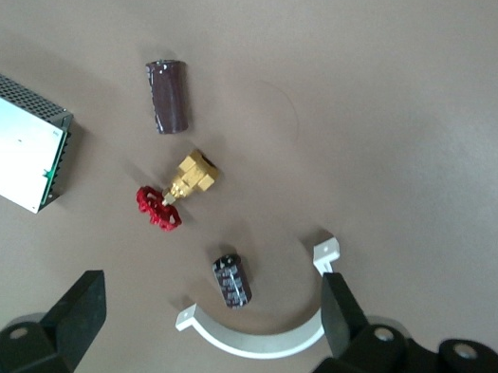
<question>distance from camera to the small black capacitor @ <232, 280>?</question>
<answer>around 36.4cm</answer>
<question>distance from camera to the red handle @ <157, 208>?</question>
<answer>around 34.0cm</answer>
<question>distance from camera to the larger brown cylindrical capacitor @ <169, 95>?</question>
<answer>around 31.3cm</answer>
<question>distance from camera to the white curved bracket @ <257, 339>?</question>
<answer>around 41.4cm</answer>
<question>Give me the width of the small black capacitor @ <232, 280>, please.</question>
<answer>around 2.9cm</answer>
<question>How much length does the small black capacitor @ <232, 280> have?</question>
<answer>around 5.3cm</answer>
